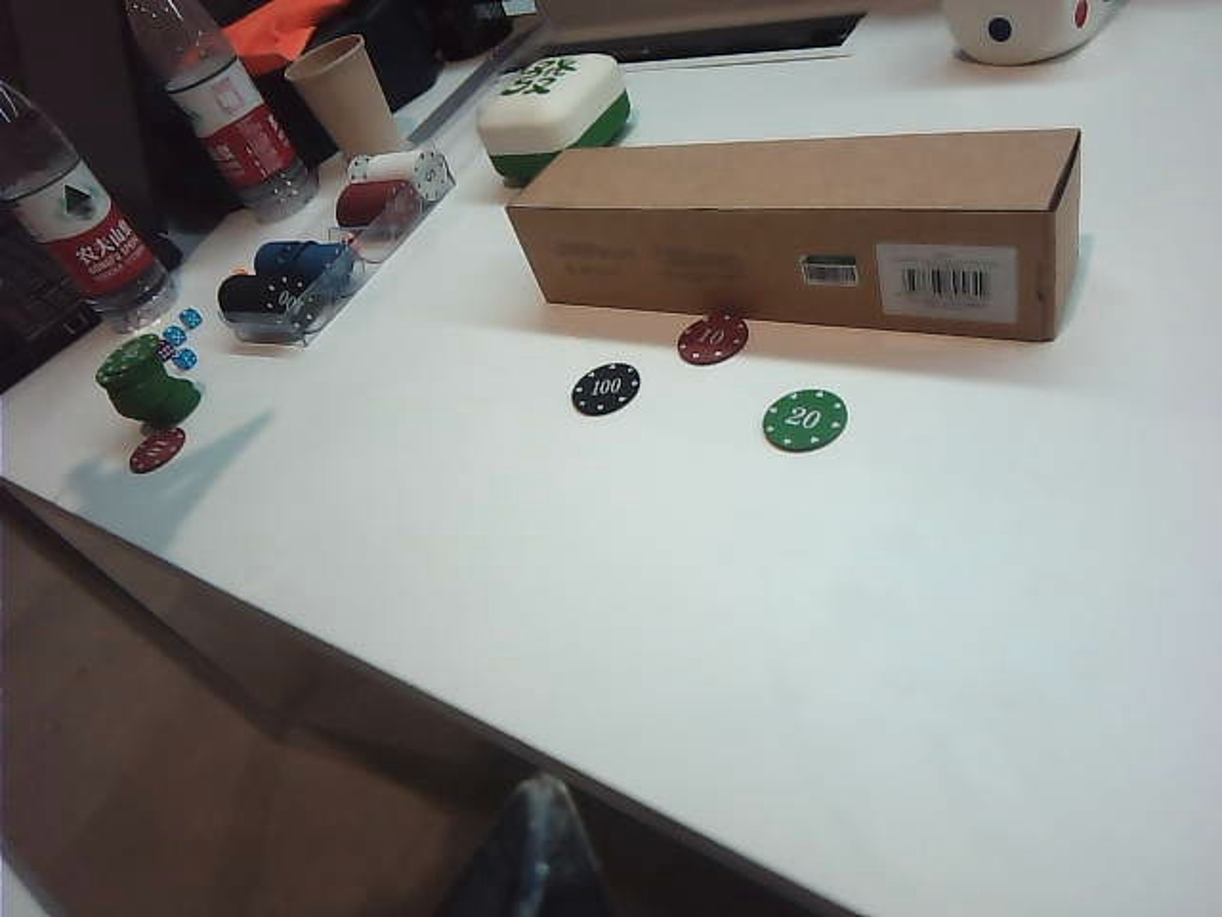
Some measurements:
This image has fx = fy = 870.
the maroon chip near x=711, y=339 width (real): 4.1cm.
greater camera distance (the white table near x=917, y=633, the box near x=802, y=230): The box.
